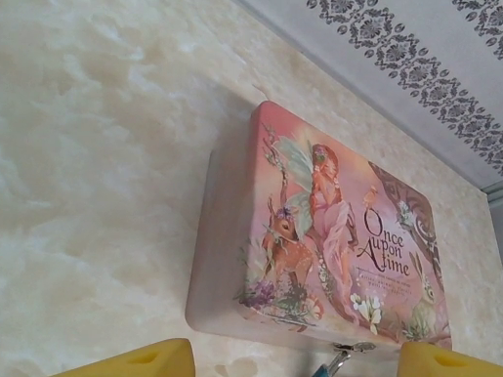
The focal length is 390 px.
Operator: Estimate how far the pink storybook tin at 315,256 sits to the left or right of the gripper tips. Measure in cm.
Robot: Around 1.5cm right.
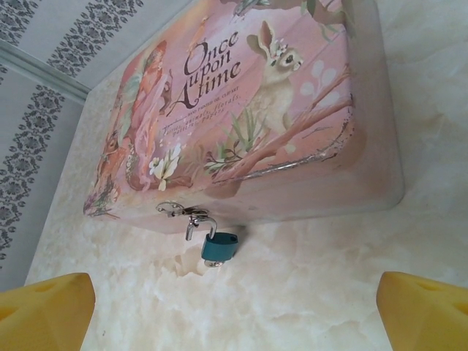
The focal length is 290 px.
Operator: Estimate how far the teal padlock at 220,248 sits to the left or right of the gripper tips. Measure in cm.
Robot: Around 1.1cm left.
